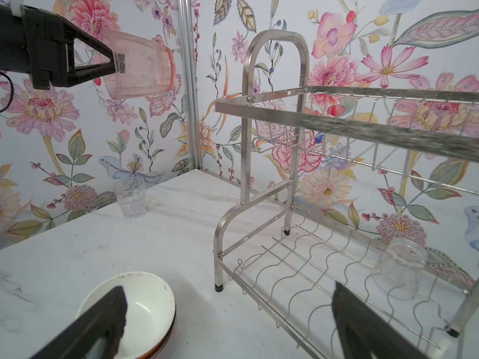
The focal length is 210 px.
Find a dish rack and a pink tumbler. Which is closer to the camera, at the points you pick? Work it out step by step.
Dish rack: pixel (288, 272), depth ≈ 44.1 cm
Pink tumbler: pixel (144, 60), depth ≈ 25.9 cm
Compare the depths: 25.9 < 44.1
Answer: pink tumbler
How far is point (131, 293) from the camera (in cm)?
32.3
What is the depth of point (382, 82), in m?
0.448
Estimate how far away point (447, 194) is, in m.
0.432
